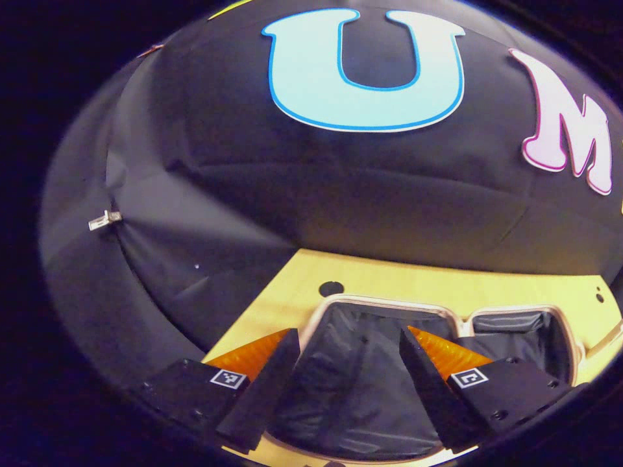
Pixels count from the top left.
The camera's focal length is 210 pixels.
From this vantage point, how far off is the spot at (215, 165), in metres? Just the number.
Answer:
0.399
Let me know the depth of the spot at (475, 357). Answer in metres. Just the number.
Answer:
0.068
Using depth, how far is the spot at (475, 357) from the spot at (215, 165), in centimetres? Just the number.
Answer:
50.5
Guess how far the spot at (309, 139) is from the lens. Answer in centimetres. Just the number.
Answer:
29.7
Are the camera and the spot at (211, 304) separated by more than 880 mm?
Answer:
no
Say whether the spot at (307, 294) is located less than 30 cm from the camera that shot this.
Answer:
no
